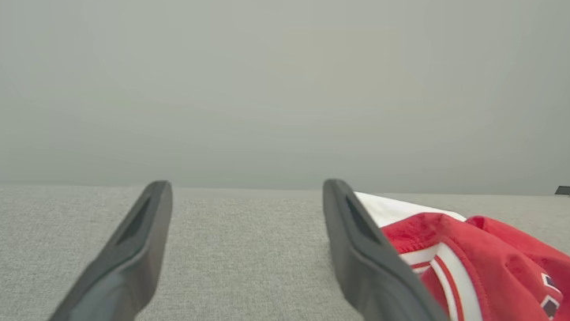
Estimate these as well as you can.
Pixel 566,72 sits 0.73 meters from the camera.
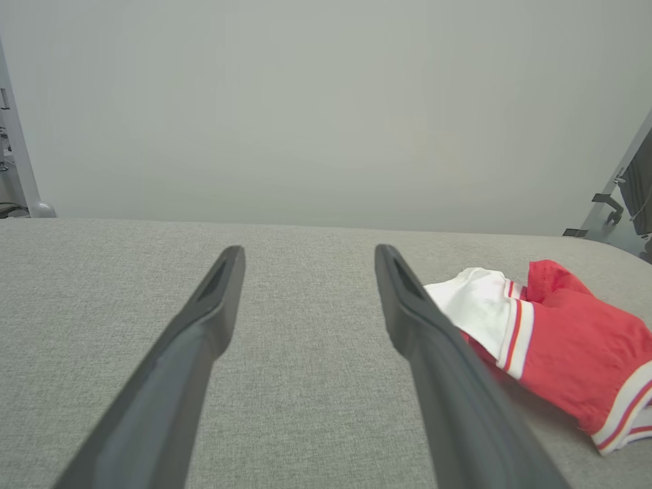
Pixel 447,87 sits 0.59 meters from the camera.
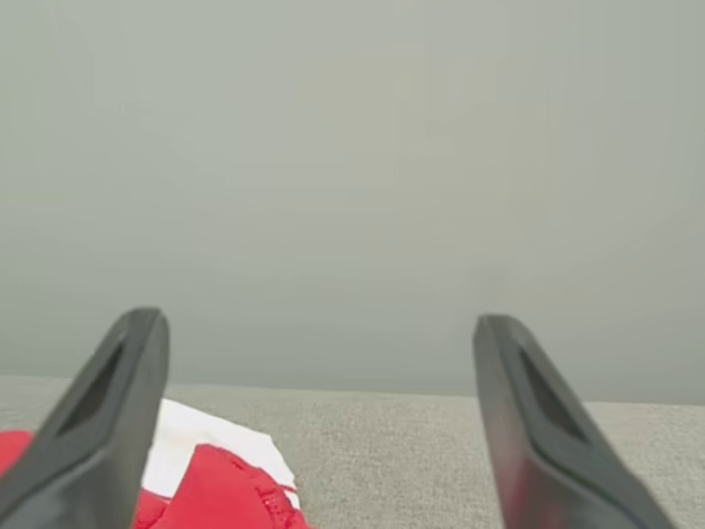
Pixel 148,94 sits 0.63 meters from the camera.
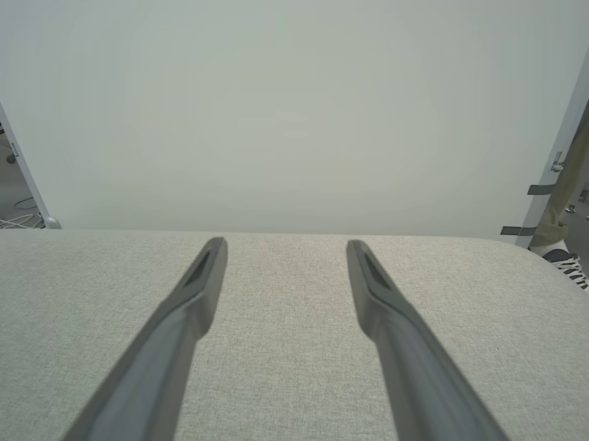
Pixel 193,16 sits 0.52 meters from the camera.
